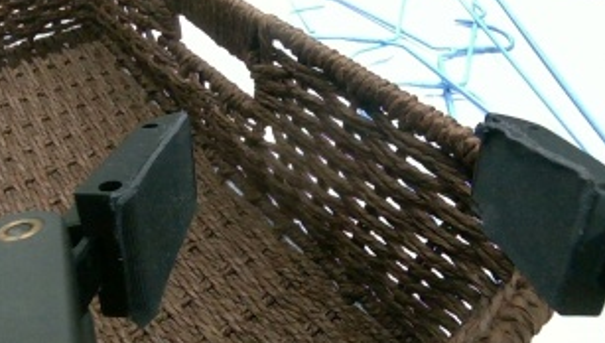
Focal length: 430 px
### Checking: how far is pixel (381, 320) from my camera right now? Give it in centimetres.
20.8 centimetres

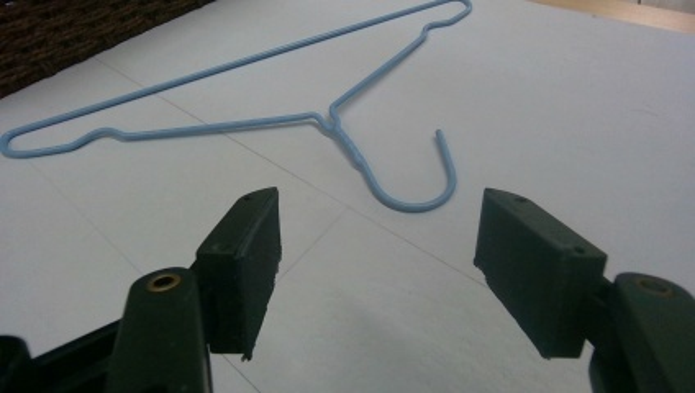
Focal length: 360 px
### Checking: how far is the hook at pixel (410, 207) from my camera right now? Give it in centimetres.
18.8 centimetres

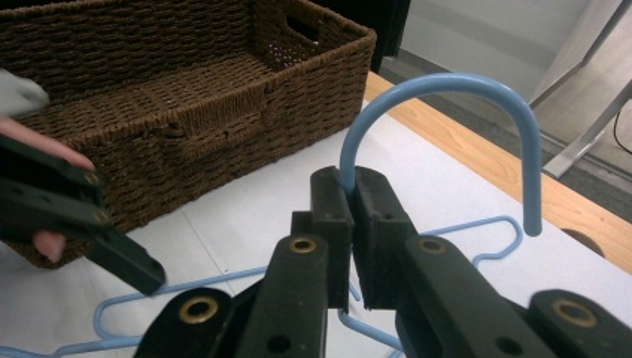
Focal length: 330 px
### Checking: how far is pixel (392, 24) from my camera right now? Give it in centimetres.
171.1 centimetres

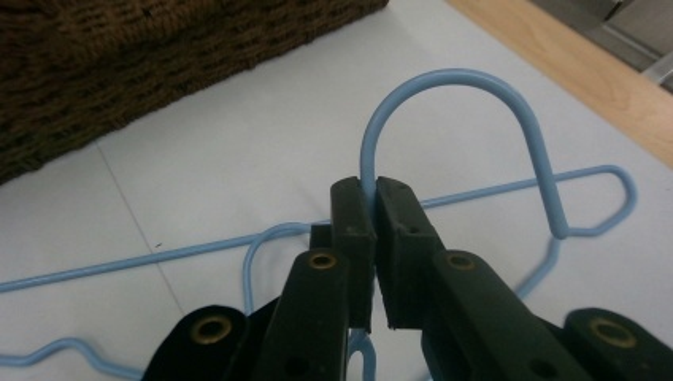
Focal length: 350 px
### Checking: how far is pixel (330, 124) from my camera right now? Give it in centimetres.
23.6 centimetres

